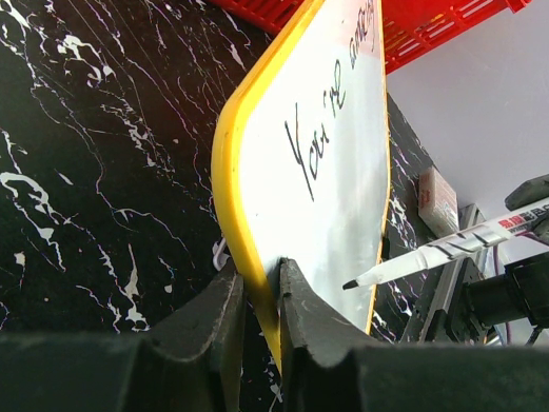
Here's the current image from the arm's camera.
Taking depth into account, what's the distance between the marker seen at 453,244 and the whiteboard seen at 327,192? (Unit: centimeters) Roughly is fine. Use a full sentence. distance from the marker seen at 453,244 to the whiteboard seen at 327,192 is roughly 6 centimeters
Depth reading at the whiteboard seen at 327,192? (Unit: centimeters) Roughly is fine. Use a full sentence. The whiteboard seen at 327,192 sits 21 centimeters from the camera.
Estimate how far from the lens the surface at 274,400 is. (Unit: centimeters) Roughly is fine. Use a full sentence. Along the camera's viewing axis, the surface at 274,400 is 29 centimeters out.
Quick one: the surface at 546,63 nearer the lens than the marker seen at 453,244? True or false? False
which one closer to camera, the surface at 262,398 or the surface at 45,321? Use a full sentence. The nearer to the camera, of the surface at 262,398 and the surface at 45,321, is the surface at 45,321.
